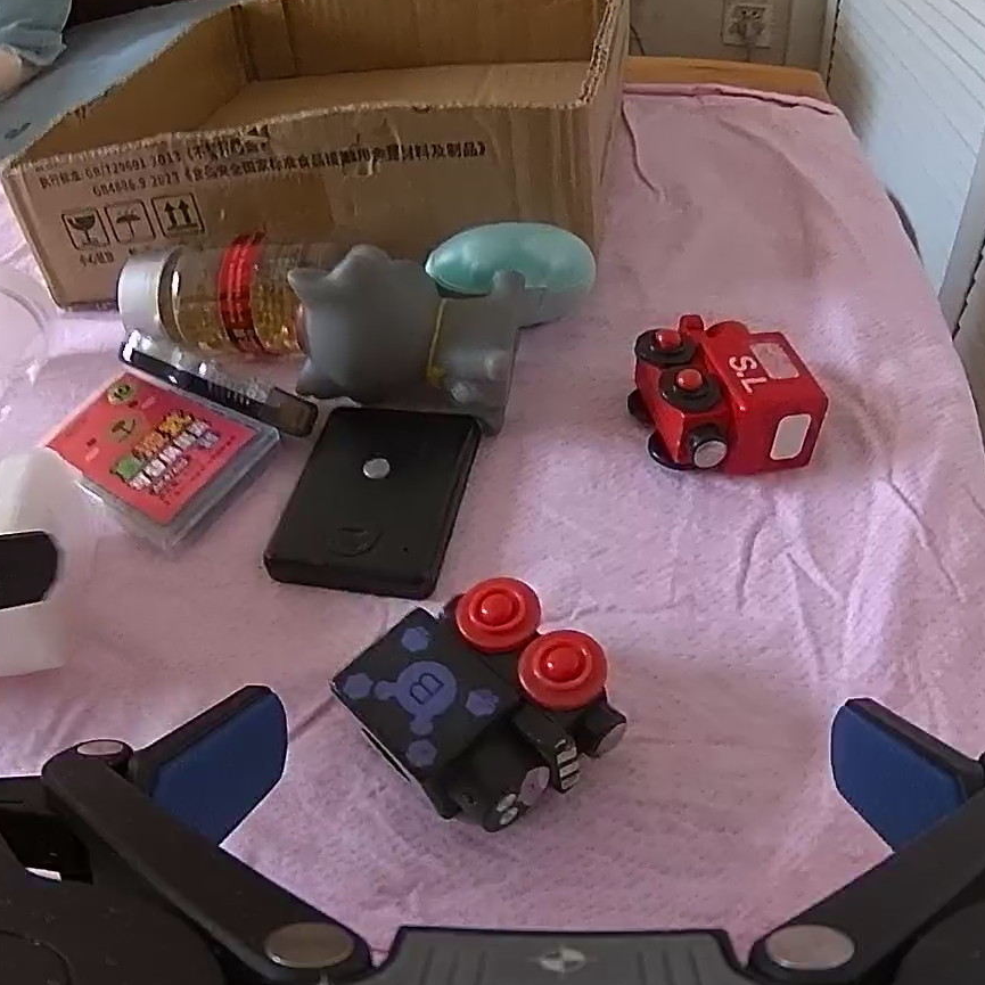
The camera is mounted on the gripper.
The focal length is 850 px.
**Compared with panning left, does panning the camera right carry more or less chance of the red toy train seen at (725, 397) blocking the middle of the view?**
More

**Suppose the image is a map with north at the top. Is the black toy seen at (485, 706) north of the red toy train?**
No

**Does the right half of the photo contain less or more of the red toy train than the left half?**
More

